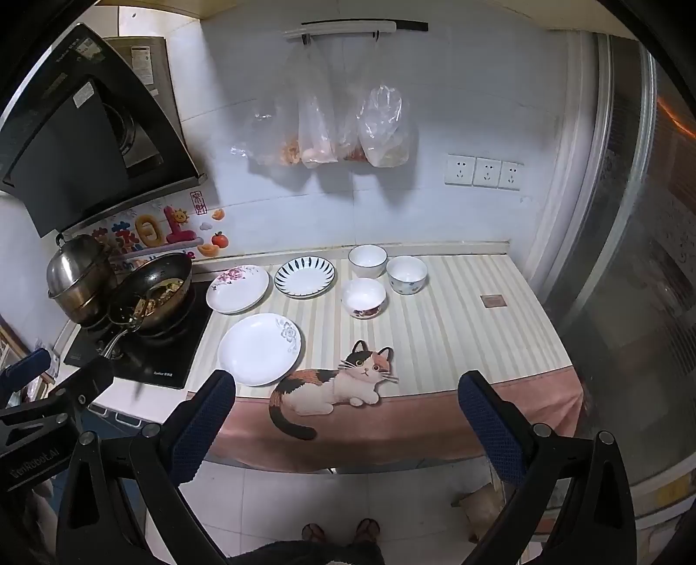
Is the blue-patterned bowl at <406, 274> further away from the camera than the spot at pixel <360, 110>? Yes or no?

Yes

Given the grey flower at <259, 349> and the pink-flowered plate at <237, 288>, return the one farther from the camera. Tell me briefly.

Looks like the pink-flowered plate.

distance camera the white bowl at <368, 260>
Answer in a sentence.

Its depth is about 31.5 inches.

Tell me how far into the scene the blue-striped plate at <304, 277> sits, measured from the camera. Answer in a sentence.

The blue-striped plate at <304, 277> sits about 32.5 inches away.

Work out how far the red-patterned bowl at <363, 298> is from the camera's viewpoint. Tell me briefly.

Estimated at 28.1 inches.

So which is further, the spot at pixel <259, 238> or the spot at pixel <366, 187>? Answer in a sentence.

The more distant is the spot at pixel <259, 238>.

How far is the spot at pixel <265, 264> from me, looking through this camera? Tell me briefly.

Around 34.7 inches.

